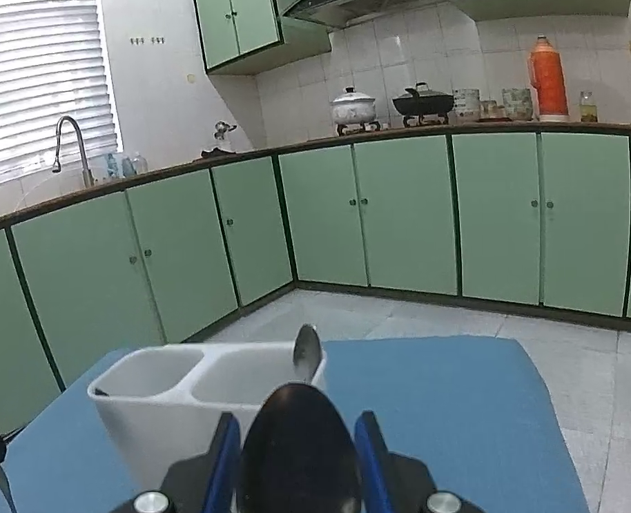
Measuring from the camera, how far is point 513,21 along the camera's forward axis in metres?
1.711

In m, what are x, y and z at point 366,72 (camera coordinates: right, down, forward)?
(0.298, -1.082, 2.303)

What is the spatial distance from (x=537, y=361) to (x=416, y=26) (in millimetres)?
1787

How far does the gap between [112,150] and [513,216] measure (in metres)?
1.932

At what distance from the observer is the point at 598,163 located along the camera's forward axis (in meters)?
1.255

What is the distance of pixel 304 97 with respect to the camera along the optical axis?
2607 millimetres

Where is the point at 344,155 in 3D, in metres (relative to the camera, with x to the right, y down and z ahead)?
(0.134, -0.473, 1.937)

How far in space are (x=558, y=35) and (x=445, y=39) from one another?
23.82 inches

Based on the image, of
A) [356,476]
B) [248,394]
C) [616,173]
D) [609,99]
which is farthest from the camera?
[609,99]

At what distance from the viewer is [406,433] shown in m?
0.336

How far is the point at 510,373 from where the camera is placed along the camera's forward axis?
39.6cm

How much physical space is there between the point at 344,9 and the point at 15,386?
2276 millimetres

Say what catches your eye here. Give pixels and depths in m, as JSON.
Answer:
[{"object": "steel spoon", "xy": [298, 477], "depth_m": 0.098}]

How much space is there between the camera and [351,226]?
2034 millimetres

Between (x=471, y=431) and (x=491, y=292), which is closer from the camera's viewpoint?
(x=471, y=431)

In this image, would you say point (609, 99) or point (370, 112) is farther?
point (370, 112)

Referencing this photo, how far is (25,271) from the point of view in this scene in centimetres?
122.1

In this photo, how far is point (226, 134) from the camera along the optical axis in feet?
8.223
